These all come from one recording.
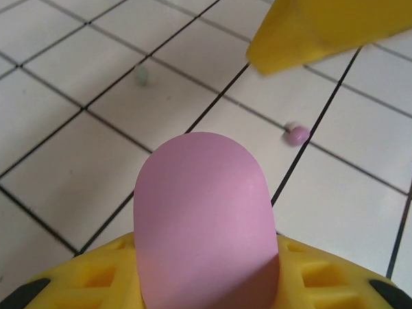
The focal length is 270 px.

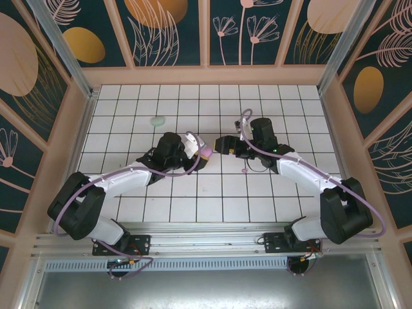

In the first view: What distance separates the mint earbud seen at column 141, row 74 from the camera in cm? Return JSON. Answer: {"result_cm": 28.3}
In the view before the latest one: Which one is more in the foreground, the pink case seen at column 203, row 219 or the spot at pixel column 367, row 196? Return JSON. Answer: {"result": "pink case seen at column 203, row 219"}
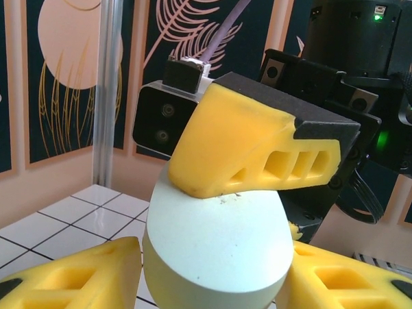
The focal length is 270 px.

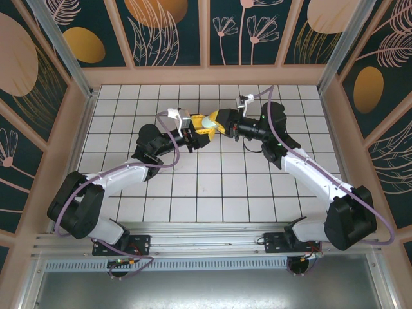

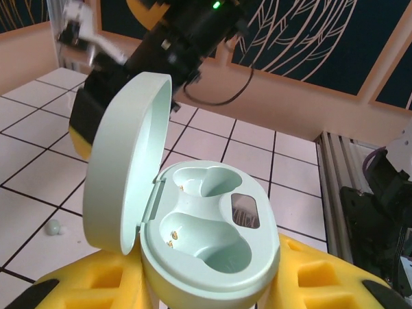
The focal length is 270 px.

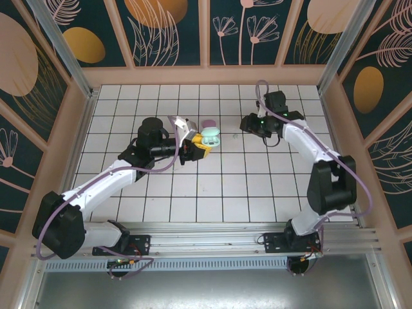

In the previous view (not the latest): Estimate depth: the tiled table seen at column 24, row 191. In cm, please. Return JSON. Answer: {"result_cm": 39.8}
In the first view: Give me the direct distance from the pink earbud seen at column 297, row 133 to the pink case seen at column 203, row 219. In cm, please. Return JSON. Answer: {"result_cm": 20.7}
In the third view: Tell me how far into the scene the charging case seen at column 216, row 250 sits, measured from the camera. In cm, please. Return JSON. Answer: {"result_cm": 6.4}
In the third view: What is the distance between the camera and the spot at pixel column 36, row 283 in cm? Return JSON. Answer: {"result_cm": 6.0}
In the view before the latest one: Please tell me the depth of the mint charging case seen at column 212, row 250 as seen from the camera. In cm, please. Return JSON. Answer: {"result_cm": 7.9}
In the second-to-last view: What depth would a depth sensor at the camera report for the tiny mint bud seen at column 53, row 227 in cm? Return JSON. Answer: {"result_cm": 35.6}
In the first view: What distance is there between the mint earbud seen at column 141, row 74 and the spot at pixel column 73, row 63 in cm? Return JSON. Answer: {"result_cm": 8.3}
